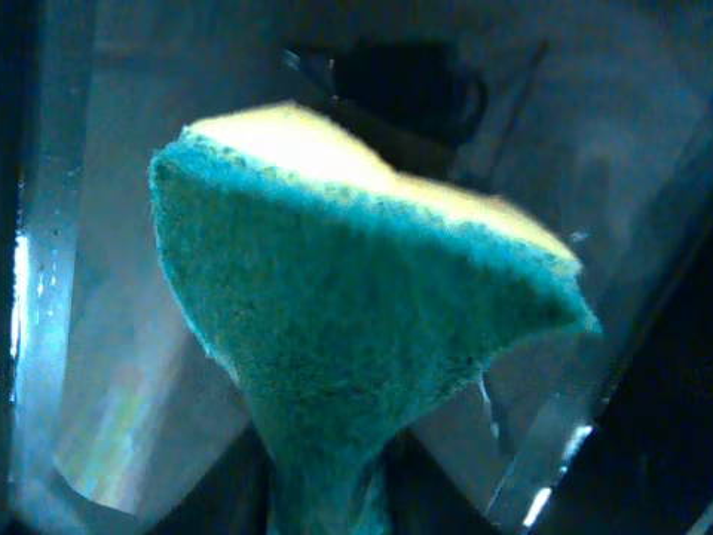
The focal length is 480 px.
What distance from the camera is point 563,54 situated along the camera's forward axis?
0.370 ft

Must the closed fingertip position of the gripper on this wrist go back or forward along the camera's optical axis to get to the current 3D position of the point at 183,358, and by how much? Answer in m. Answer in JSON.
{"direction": "forward", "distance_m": 0.054}

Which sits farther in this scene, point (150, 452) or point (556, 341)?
point (150, 452)

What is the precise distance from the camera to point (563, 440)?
14.9 centimetres

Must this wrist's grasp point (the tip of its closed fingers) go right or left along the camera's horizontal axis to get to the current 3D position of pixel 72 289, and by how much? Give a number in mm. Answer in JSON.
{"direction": "left", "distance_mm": 80}

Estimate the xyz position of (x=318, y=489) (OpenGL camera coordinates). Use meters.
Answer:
(-0.006, -0.037, -0.080)

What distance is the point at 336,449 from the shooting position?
0.259 feet

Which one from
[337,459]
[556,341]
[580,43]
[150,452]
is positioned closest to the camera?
[337,459]

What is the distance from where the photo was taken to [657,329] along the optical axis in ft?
0.428

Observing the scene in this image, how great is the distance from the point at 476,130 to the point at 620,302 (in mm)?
61

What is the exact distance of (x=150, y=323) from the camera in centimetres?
14.5

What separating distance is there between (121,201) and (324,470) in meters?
0.096

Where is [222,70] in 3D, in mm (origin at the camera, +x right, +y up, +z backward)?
(-34, 49, -118)

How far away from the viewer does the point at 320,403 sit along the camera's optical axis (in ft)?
0.255

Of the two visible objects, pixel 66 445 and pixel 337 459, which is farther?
pixel 66 445

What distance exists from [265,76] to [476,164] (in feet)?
0.186

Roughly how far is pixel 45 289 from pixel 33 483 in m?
0.083

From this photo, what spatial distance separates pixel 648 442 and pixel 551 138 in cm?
8.0

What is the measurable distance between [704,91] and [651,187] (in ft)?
0.076

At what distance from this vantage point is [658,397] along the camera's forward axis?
12.5 cm

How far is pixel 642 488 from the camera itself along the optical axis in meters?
0.123

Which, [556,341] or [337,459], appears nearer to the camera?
[337,459]

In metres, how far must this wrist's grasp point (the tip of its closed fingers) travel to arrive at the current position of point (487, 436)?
0.075

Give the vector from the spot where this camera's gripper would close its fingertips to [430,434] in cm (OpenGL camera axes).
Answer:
(2.9, -1.8, -5.7)

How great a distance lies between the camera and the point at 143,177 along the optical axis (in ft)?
0.422

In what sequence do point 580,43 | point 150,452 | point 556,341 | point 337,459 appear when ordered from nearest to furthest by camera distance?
point 337,459
point 580,43
point 556,341
point 150,452

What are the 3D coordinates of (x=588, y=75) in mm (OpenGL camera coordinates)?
(53, 44, -114)
